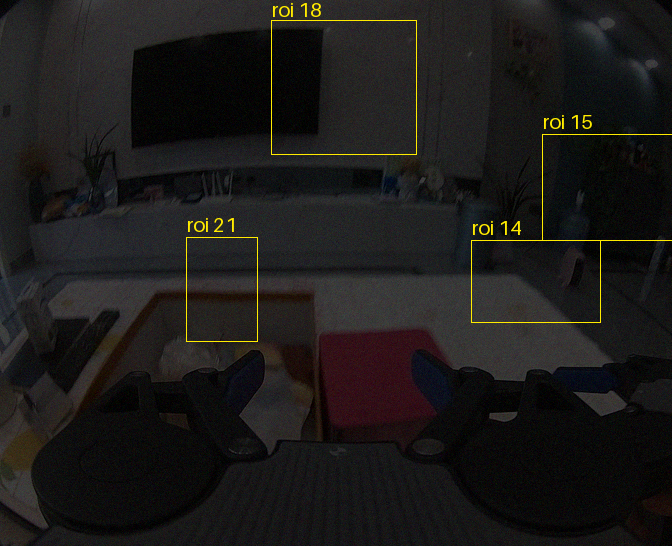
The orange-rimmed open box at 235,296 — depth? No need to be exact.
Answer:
0.4 m
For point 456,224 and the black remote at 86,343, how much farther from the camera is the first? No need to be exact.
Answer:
1.4 m
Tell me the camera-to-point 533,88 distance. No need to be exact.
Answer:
1.7 m
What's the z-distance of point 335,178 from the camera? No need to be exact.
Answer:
1.9 m
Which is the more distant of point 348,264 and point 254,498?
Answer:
point 348,264
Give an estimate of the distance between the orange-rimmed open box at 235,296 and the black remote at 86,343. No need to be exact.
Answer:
0.3 m
